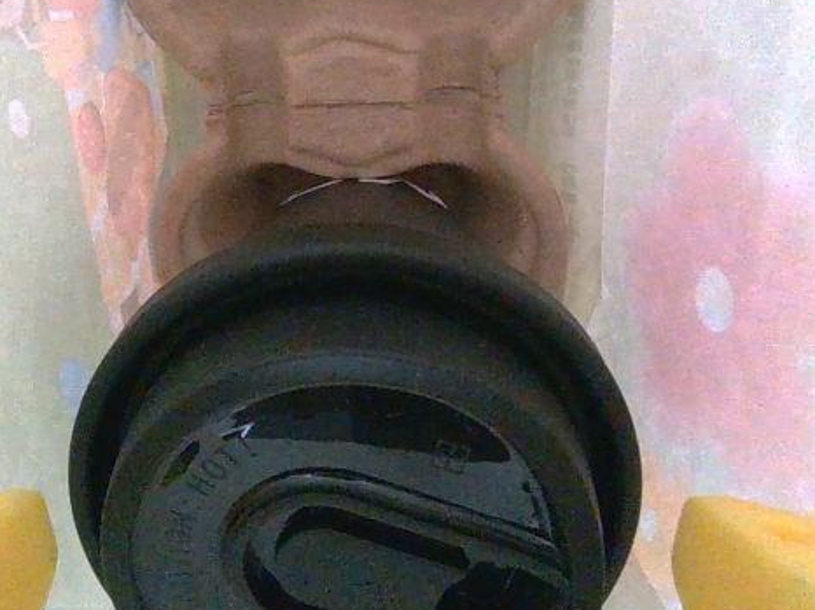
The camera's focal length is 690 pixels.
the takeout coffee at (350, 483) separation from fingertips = 7 millimeters
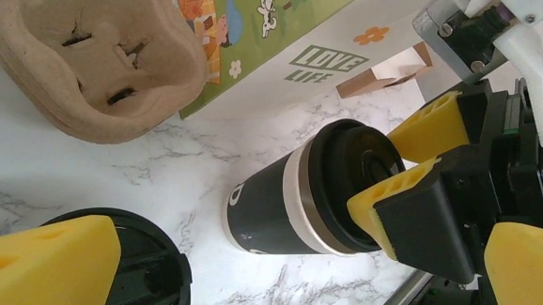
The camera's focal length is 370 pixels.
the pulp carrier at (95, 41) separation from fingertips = 230 millimeters
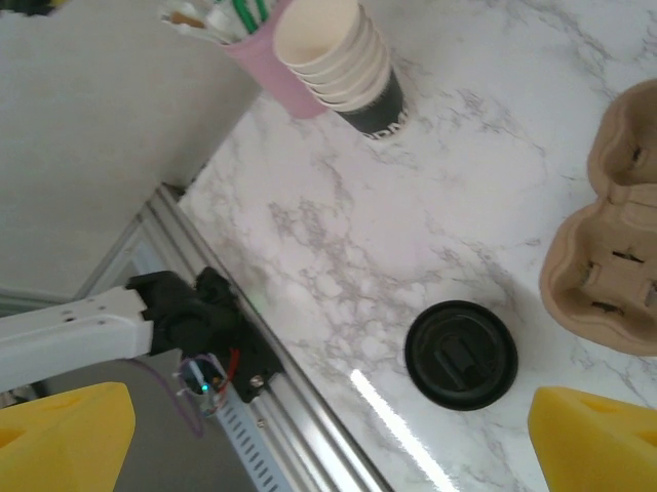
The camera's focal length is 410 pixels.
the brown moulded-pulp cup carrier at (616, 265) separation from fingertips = 338 millimeters
